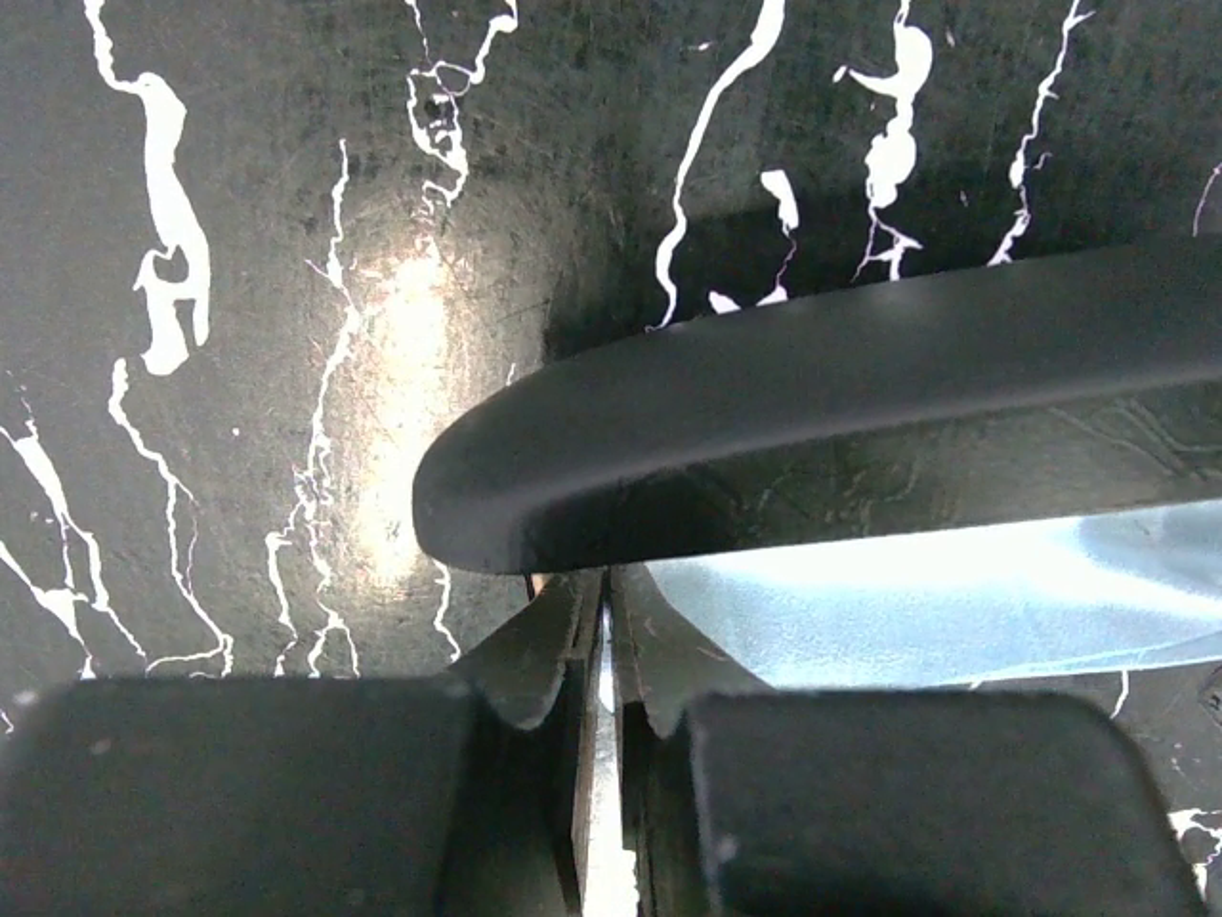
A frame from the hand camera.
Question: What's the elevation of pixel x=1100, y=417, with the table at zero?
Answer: It's 2.4 in up.

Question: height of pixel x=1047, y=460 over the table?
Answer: It's 2.4 in up.

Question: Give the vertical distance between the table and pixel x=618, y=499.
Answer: It's 2.1 in up.

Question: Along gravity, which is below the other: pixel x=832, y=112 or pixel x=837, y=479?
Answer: Pixel x=832, y=112 is lower.

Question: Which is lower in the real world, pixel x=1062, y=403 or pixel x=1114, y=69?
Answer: Pixel x=1114, y=69 is lower.

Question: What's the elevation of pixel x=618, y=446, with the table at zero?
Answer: Its height is 2.0 in.

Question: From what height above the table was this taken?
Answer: The camera is at 5.5 in.

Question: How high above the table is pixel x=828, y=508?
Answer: Its height is 2.3 in.

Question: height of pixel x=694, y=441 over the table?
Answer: Its height is 2.1 in.

